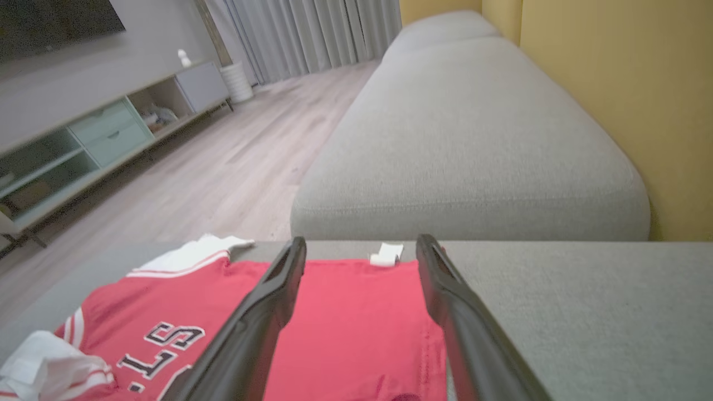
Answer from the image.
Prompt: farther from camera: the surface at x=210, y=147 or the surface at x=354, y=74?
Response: surface at x=354, y=74

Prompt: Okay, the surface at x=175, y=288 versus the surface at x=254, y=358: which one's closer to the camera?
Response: surface at x=254, y=358

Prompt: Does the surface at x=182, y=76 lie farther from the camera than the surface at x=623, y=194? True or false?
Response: true

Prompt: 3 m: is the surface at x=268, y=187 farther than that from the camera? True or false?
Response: false

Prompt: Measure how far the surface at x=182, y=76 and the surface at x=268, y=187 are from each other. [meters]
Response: 1.69

